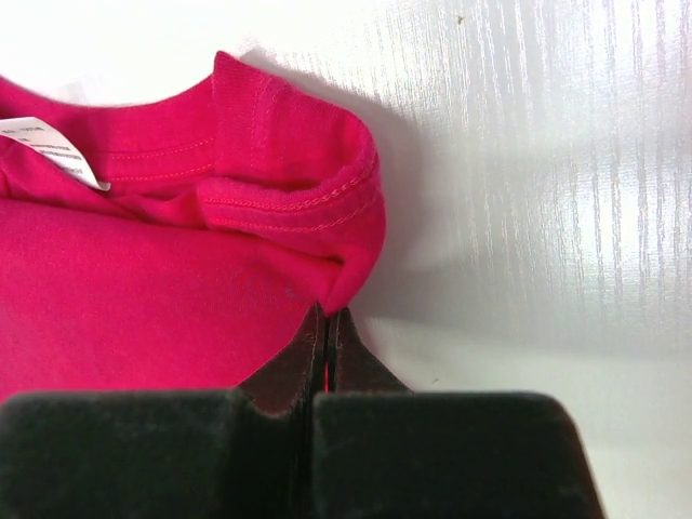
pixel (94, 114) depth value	15.5 cm
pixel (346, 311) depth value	14.0 cm
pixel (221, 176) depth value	14.2 cm
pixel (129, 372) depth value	17.6 cm
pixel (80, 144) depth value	15.8 cm
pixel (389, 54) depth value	11.9 cm
